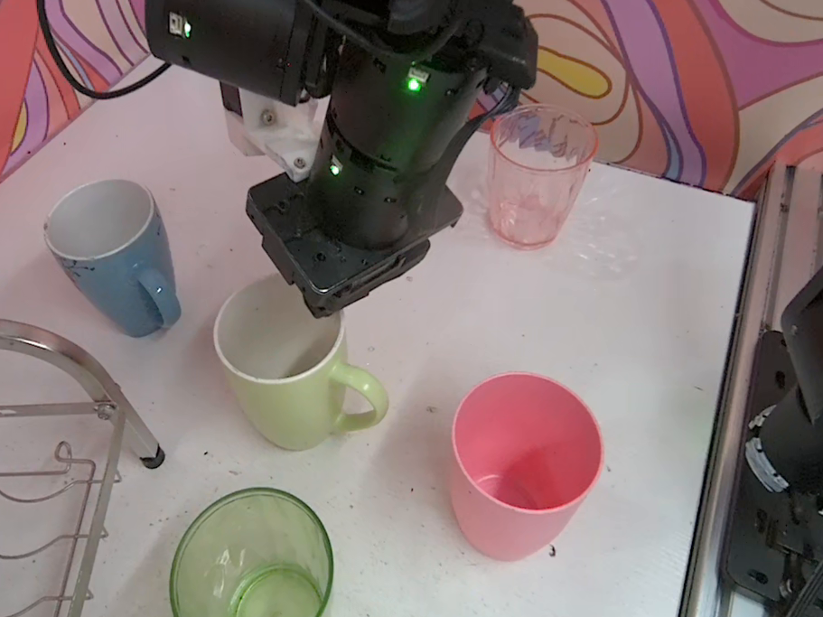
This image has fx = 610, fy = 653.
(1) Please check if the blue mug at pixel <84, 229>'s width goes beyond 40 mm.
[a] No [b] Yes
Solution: [b] Yes
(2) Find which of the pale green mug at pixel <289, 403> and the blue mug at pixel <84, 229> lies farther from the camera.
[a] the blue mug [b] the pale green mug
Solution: [a] the blue mug
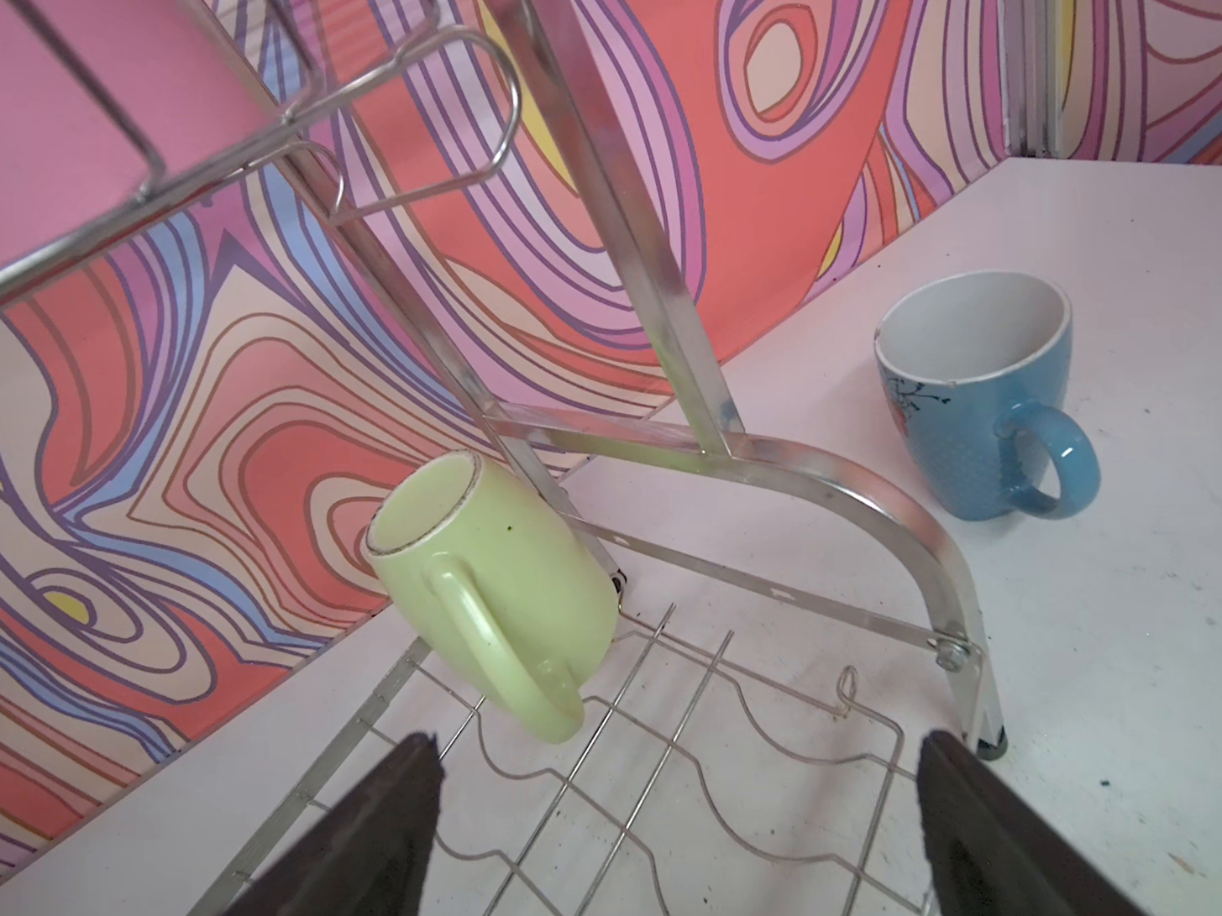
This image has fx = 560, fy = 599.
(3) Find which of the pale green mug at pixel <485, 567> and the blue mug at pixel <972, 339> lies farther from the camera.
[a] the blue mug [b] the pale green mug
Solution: [a] the blue mug
